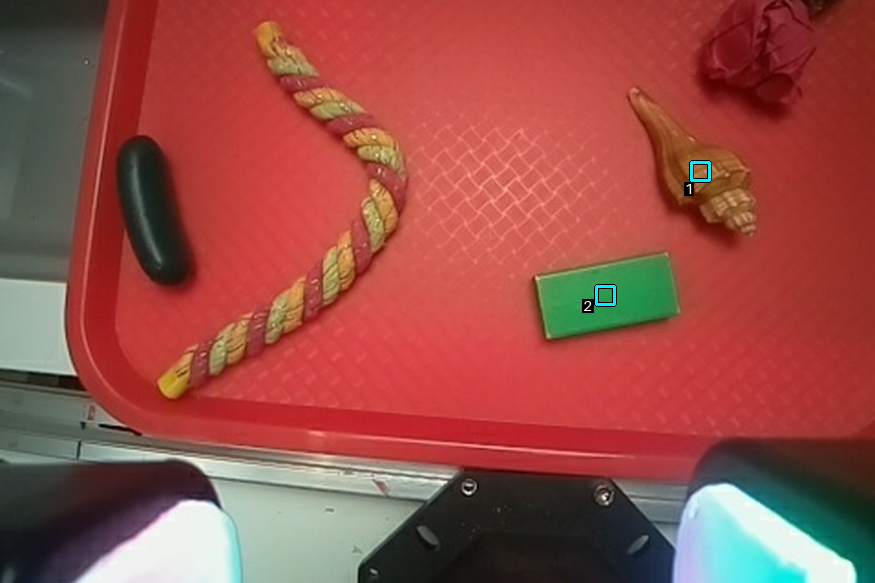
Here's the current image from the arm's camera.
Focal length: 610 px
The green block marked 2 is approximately 1 in in width.
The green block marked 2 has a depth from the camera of 11 in.
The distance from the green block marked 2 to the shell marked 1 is 3 in.
